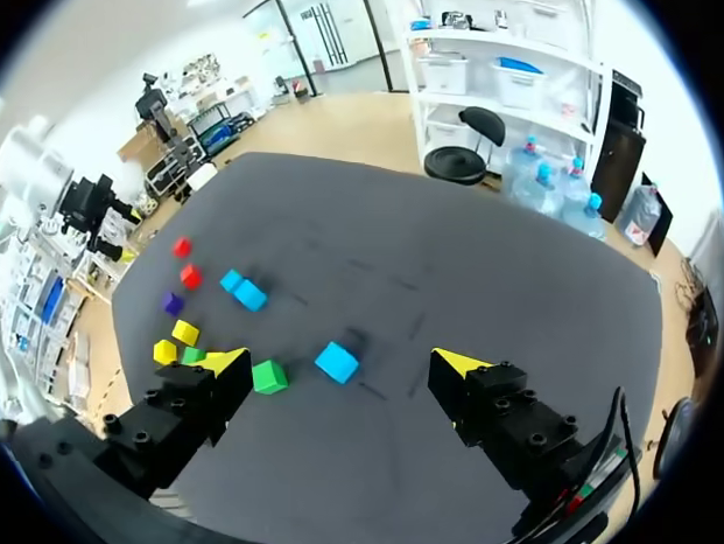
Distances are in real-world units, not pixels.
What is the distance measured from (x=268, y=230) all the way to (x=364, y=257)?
203 millimetres

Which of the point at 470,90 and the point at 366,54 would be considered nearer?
the point at 470,90

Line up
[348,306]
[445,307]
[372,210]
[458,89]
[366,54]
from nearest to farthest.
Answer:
[445,307] < [348,306] < [372,210] < [458,89] < [366,54]

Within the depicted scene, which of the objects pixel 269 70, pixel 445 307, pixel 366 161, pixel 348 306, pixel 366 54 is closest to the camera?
pixel 445 307

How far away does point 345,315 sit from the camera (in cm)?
29.5

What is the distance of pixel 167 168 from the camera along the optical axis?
2.569 metres

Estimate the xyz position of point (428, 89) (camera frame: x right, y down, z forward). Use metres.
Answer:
(0.405, -1.061, 1.114)

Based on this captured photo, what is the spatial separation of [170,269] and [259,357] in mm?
383

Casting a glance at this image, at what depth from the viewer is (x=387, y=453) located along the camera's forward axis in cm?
19.4

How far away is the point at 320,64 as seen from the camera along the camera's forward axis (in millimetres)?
2829

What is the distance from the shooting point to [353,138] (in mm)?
2146

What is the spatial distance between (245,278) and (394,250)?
241 millimetres

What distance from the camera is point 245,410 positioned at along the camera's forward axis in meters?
0.246

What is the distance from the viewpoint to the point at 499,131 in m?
0.824

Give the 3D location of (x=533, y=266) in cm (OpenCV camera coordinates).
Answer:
(22.7, -0.5, 26.9)

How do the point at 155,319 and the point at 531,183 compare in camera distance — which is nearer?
the point at 155,319

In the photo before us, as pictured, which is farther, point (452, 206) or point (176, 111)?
point (176, 111)

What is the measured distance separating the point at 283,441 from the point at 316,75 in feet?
14.612

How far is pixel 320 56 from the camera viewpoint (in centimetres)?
268.9

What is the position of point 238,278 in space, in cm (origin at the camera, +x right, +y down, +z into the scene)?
(-18.4, 1.0, 33.6)

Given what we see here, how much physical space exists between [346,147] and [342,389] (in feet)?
7.255

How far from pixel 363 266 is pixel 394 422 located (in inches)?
7.84

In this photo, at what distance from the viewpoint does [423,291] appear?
290 mm
